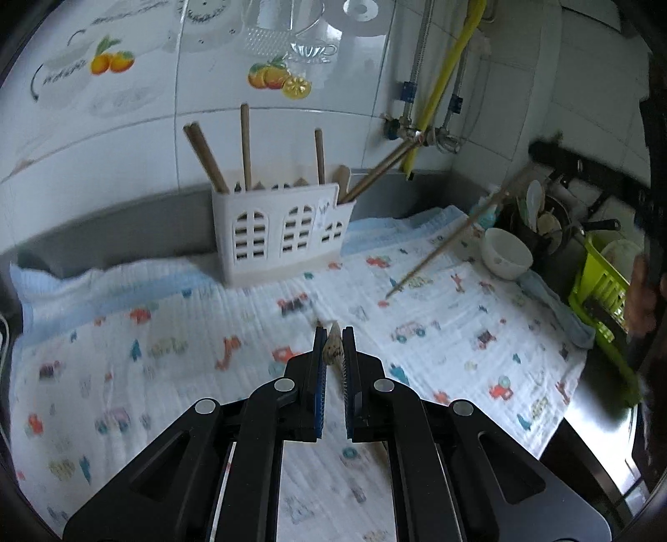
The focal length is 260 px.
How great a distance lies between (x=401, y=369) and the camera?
10.90 inches

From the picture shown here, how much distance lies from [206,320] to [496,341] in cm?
41.0

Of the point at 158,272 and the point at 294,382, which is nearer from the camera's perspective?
the point at 294,382

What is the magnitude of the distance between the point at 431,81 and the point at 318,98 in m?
0.275

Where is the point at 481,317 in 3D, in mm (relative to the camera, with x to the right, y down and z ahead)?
(237, 77, 366)

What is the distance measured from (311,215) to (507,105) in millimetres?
567

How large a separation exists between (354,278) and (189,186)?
285mm

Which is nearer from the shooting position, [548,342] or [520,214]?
[548,342]

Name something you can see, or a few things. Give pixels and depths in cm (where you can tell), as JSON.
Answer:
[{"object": "speckled chopstick", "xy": [334, 352]}, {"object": "white utensil holder", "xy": [279, 233], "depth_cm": 31.1}, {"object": "patterned cloth", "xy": [166, 334], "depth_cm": 25.3}, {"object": "bowl", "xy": [505, 253]}]

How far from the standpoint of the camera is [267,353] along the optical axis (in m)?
0.268

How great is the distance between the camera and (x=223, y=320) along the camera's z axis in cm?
29.0

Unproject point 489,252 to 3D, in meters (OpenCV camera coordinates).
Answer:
(0.310, -0.033, 0.451)

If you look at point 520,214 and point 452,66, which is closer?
point 452,66

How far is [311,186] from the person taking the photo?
0.287m

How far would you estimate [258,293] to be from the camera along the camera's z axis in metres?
0.335

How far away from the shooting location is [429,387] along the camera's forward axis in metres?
0.262

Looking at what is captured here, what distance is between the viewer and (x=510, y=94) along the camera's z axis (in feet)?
1.318

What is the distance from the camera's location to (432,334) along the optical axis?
0.325m
